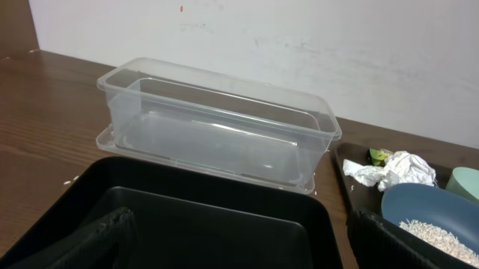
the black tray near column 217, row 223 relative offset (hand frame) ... Left 27 mm; down 142 mm; forward 136 mm
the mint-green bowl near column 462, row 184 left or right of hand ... Right
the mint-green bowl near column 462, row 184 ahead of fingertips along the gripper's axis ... 225 mm
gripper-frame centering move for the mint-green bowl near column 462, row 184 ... Right 336 mm; down 155 mm
